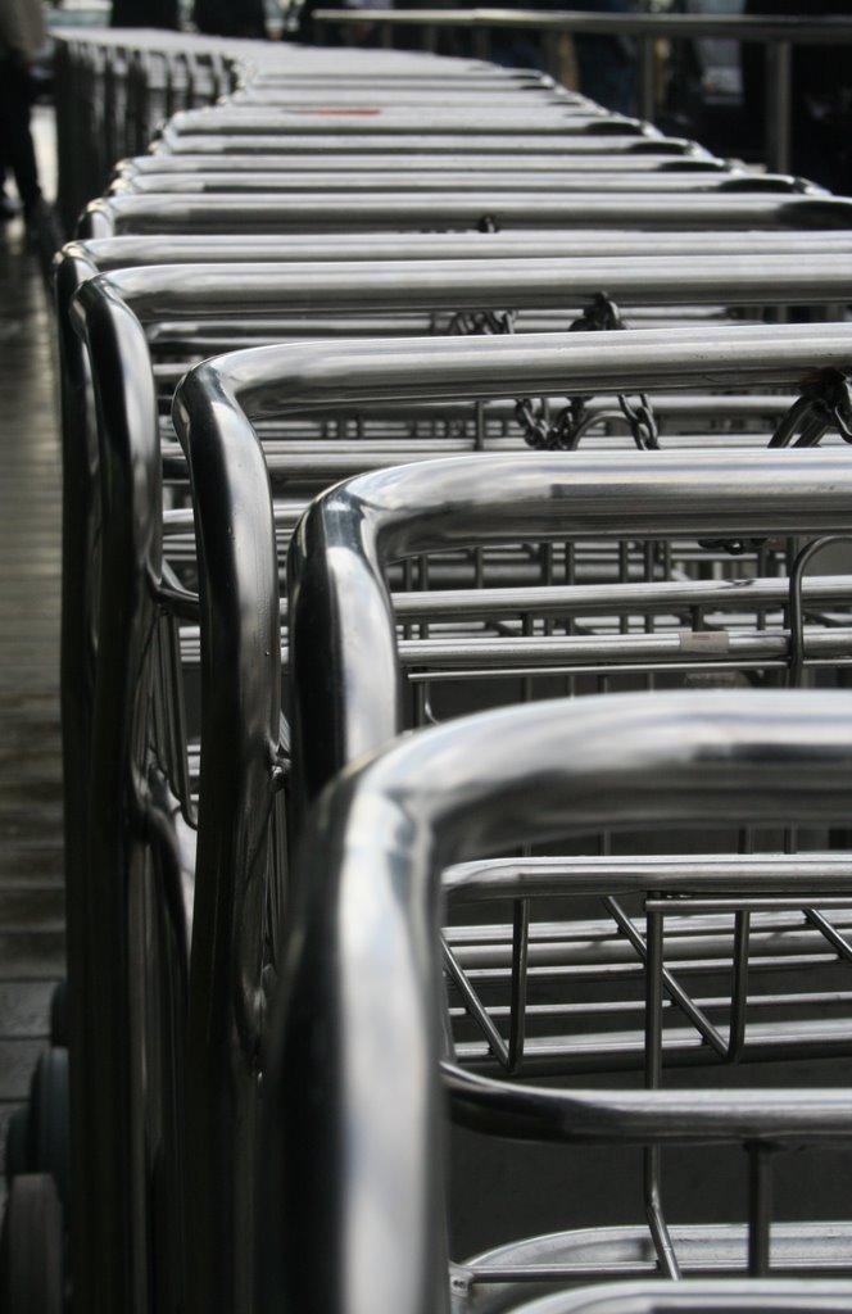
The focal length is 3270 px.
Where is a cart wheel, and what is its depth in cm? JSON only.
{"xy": [51, 1119], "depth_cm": 348.0}
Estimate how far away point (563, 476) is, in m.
2.068
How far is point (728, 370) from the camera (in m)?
2.455
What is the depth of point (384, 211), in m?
3.246
